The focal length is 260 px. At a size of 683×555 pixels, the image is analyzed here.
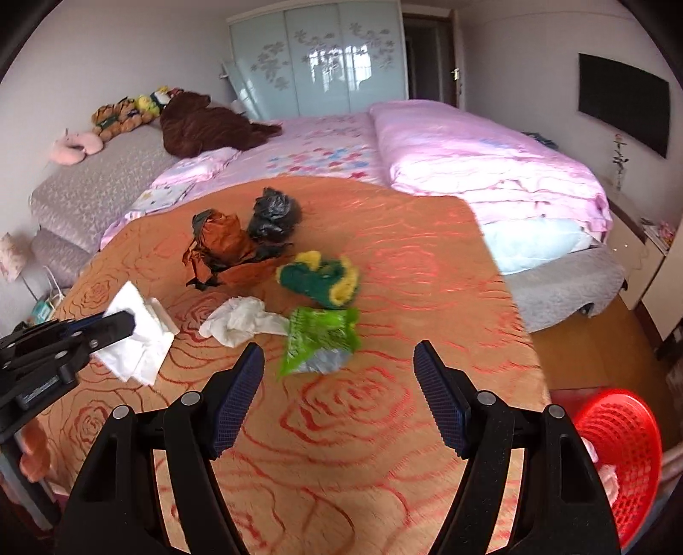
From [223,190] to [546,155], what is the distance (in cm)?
98.1

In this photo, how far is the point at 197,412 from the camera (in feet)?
0.217

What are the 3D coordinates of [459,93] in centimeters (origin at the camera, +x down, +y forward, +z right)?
(-248.6, 254.0, 159.8)

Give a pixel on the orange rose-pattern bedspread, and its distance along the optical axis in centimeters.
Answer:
(383,273), 23.1 centimeters

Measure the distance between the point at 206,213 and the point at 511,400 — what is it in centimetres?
26.9

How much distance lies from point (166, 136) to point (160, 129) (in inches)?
6.55

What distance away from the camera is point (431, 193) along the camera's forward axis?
57.9 centimetres

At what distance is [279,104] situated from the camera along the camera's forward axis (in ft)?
9.419

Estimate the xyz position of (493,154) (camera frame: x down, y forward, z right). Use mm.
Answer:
(-343, 562, 417)

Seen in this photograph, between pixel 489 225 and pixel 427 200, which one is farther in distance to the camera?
pixel 489 225

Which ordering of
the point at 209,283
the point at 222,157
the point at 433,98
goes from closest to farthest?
1. the point at 209,283
2. the point at 222,157
3. the point at 433,98

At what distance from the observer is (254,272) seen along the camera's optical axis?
0.219m

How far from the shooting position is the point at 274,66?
2.480 metres

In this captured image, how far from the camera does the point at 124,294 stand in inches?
5.44

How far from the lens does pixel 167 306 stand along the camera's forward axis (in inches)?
8.70

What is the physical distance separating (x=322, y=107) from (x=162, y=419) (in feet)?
12.153

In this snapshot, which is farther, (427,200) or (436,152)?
(436,152)

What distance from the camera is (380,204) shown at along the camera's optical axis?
0.328 m
